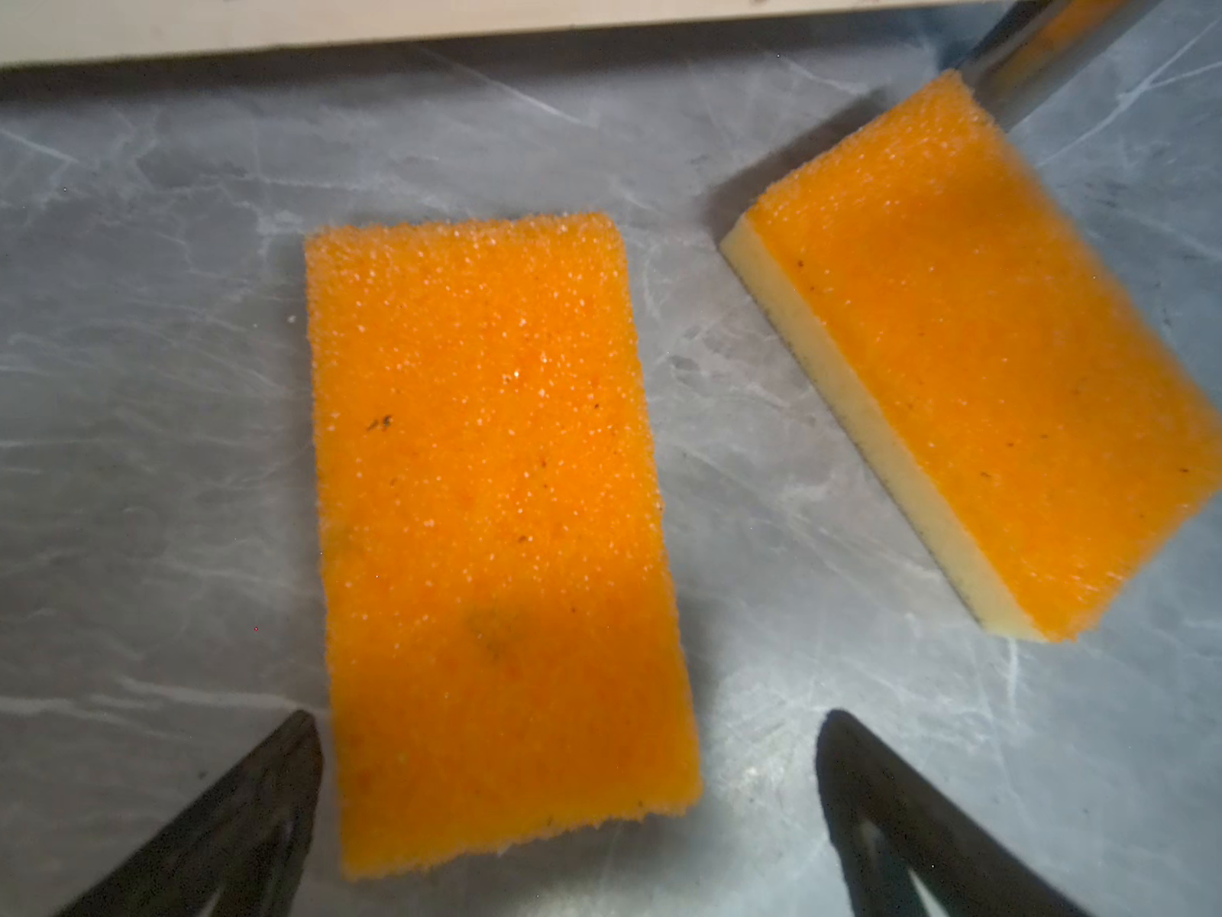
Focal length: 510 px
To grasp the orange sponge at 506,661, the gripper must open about 6.6 centimeters.
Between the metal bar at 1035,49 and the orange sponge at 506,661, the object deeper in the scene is the metal bar.
